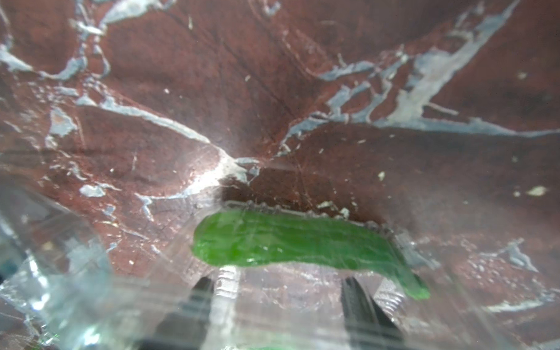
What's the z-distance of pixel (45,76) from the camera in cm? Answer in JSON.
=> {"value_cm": 7.6}
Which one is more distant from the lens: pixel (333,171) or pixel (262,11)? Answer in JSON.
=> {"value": "pixel (333,171)"}
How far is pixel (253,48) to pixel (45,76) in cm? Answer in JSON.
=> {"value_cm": 8.2}
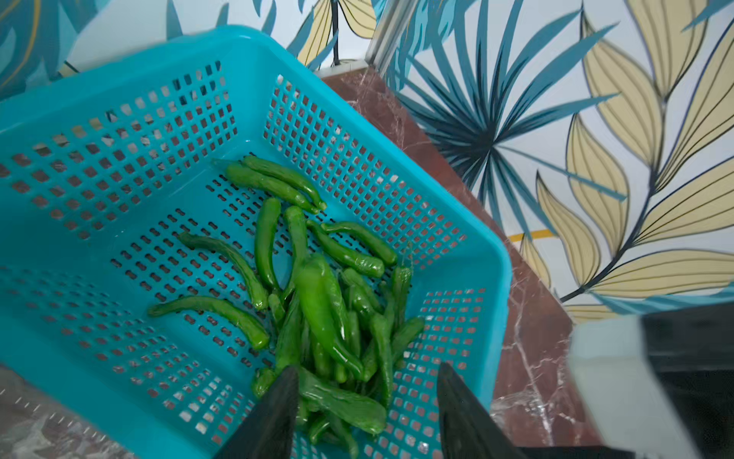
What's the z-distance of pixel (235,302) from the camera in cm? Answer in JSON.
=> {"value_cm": 24.3}
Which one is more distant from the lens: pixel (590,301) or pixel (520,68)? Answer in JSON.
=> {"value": "pixel (590,301)"}
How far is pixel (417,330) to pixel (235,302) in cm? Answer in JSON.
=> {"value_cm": 18.2}
